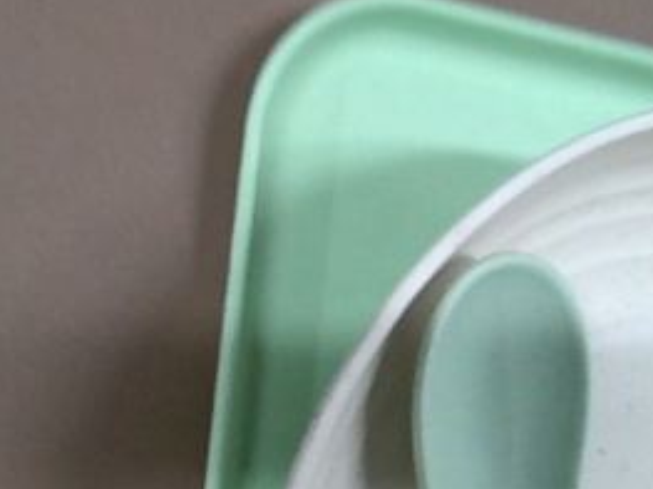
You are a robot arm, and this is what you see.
ok so point column 284, row 13 and point column 564, row 165, which one is further away from the camera in this shot
Point column 284, row 13.
In this picture, how far from the camera is point column 572, row 232? [m]
~0.187 m.
Between point column 386, row 445 and point column 284, row 13, how far is it? [m]
~0.099 m.
How far away does point column 386, row 445 sit from the point where this was shot? [m]
~0.172 m.
Where along the depth axis is point column 73, row 318, counting from the camera? [m]
~0.195 m.
I need to know if point column 187, row 321 is closer than 0.08 m to the camera. Answer yes or no.
No.
